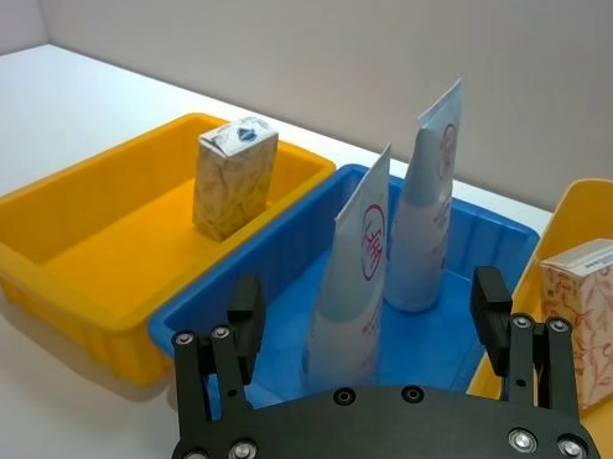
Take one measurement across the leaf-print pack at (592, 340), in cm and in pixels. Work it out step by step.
Actual size: about 10.9 cm
Endpoints: (592, 240), (592, 406)
Size in the image = 406 - 240 = 166 px
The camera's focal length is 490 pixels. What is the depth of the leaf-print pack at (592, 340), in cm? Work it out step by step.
Distance from the camera = focal length * actual size / size in the image = 490 * 10.9 / 166 = 32.2 cm
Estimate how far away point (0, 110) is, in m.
0.58
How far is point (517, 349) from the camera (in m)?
0.14
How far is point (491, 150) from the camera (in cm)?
52.6
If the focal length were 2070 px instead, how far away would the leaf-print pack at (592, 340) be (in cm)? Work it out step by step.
Distance from the camera = focal length * actual size / size in the image = 2070 * 10.9 / 166 = 135.9 cm
